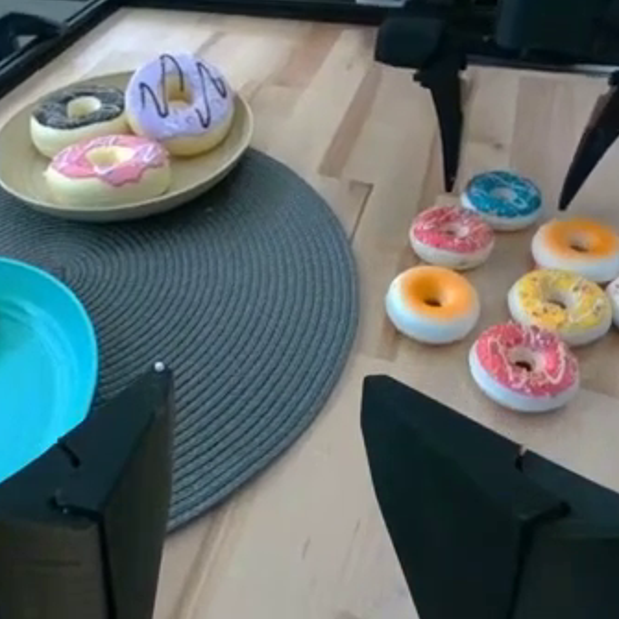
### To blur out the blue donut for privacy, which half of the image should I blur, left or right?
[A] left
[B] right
[B]

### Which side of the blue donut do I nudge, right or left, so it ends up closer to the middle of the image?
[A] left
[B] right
[B]

